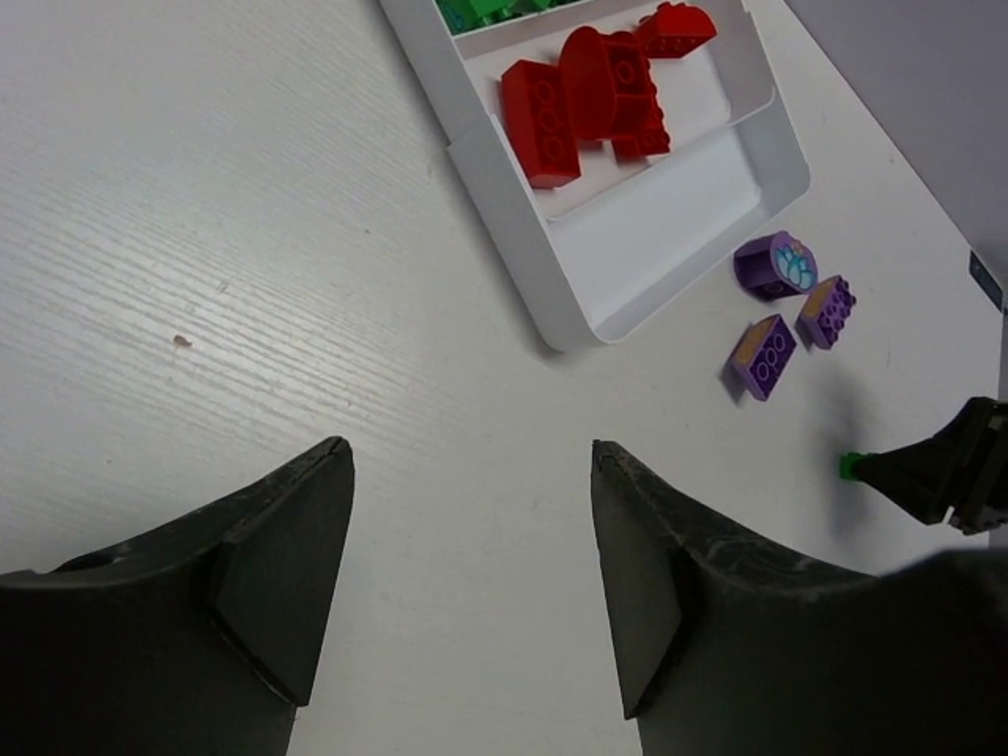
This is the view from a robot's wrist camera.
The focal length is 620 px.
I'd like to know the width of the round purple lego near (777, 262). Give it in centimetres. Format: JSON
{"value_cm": 6.2}
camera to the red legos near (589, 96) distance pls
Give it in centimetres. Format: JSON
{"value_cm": 35.6}
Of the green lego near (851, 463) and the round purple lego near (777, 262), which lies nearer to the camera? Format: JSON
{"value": "round purple lego"}
